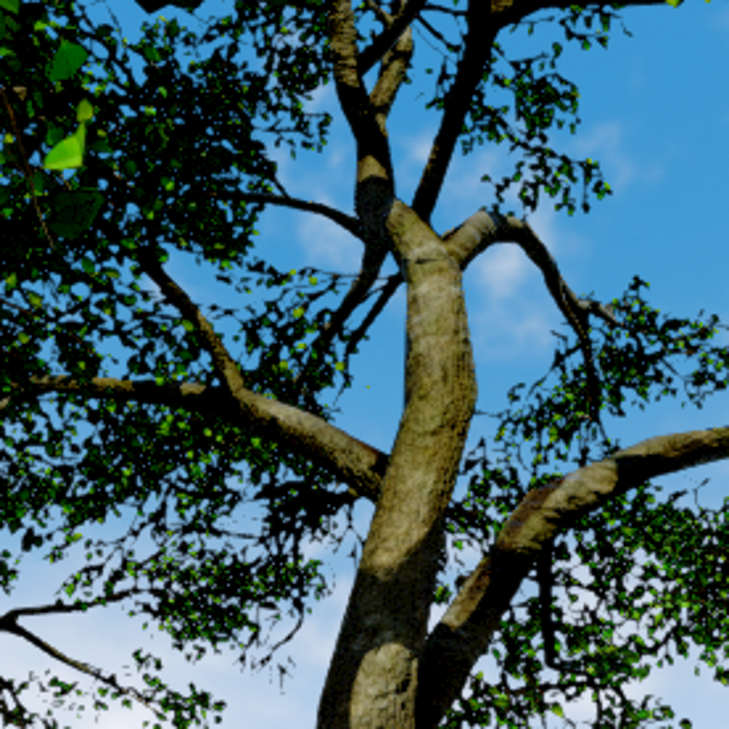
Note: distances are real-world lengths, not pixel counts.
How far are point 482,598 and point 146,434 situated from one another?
203 inches

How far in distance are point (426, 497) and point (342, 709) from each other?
6.49 ft

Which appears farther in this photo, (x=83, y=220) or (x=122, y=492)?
(x=122, y=492)

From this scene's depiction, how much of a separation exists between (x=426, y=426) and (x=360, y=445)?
89 cm

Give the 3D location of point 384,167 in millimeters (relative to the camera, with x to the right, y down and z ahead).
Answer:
(215, -2536, 12185)

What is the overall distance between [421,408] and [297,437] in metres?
1.83

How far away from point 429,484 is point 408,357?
1697 mm

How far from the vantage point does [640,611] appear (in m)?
16.7

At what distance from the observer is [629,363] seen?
21.0m

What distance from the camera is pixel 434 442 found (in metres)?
7.48

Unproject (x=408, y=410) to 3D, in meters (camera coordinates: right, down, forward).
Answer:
(0.38, 0.50, 7.91)

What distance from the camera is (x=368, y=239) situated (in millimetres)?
14859

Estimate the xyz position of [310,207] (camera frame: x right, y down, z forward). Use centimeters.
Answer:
(-109, -278, 1660)

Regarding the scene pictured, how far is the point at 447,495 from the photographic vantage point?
7.26 meters

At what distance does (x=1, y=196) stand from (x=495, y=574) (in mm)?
5998

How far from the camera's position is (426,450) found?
7419 millimetres

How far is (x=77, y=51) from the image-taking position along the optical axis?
174 centimetres

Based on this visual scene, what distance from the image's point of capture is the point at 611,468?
8.16m

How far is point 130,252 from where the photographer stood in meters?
8.69
